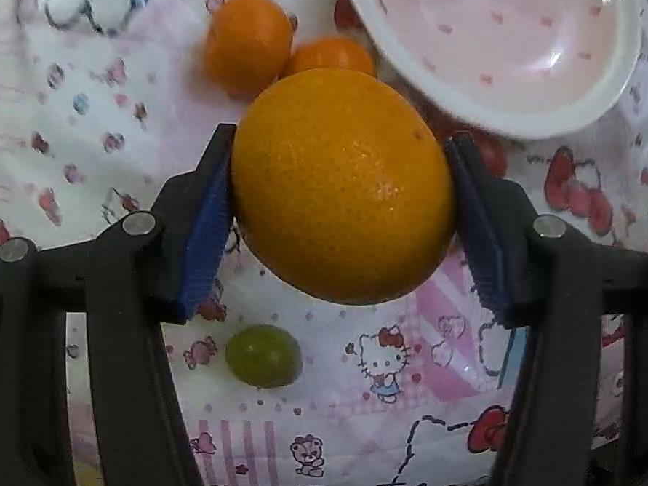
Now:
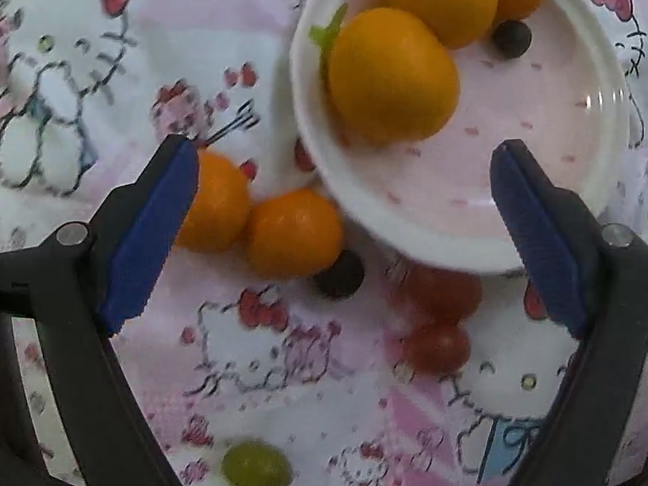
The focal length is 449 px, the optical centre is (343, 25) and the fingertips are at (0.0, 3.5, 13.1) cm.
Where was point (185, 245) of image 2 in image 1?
[227, 83]
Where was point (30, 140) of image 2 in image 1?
out of view
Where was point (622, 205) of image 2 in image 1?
[636, 110]
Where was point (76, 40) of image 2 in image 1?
out of view
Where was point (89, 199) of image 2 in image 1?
[137, 36]
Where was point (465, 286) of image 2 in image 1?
[495, 149]
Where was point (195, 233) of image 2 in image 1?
[237, 70]
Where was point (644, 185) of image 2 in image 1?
out of view
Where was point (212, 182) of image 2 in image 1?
[258, 19]
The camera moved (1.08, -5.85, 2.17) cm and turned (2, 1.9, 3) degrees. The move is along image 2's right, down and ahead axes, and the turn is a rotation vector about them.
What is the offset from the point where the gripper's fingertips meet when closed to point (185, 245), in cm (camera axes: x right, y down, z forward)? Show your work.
Same point in image 1: (227, 83)
Lens distortion: too large to triangulate
Depth ≈ 15.8 cm
Right of the camera ≈ -6.4 cm
Down from the camera ≈ 8.9 cm
From the fingertips = (right, down, depth) − fingertips = (-6.4, 8.9, 15.8) − (0.0, 3.5, 13.1) = (-6.4, 5.4, 2.7) cm
Between the fingers? no
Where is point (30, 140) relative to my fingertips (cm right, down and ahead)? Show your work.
Same point in image 1: out of view, so can't triangulate
Depth ≈ 16.1 cm
Right of the camera ≈ -14.0 cm
Down from the camera ≈ 5.1 cm
From the fingertips = (right, down, depth) − fingertips = (-14.0, 5.1, 16.1) − (0.0, 3.5, 13.1) = (-14.0, 1.6, 3.0) cm
Between the fingers? no
